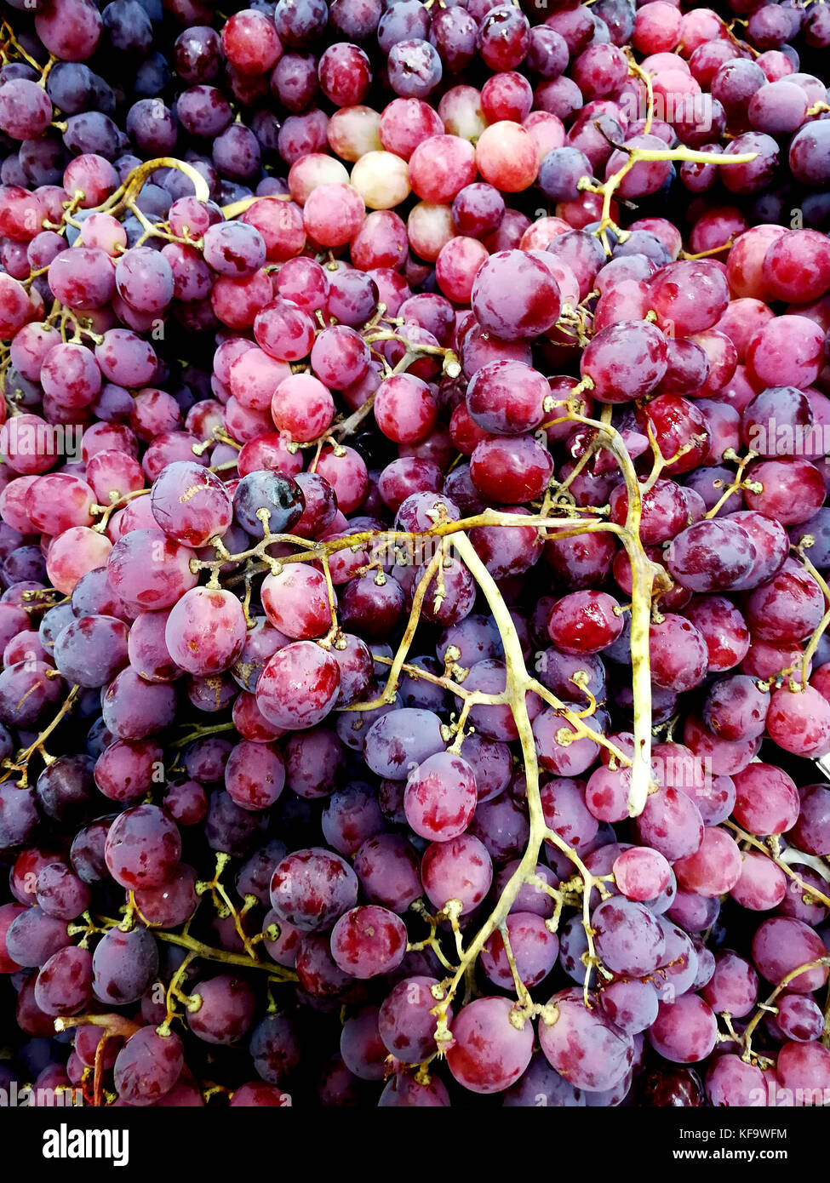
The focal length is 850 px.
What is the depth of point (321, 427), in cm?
25.4
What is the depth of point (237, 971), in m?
0.226
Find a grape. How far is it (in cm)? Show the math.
Location: (584, 1043)
Endpoints: (548, 1000), (615, 1082)
Size in the image = √((615 - 548)² + (1082 - 1000)²) = 106 px
Physical size ≈ 2.4 cm
Depth = focal length · physical size / size in the image = 850 · 2.4 / 106 = 19.2 cm
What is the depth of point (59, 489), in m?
0.256
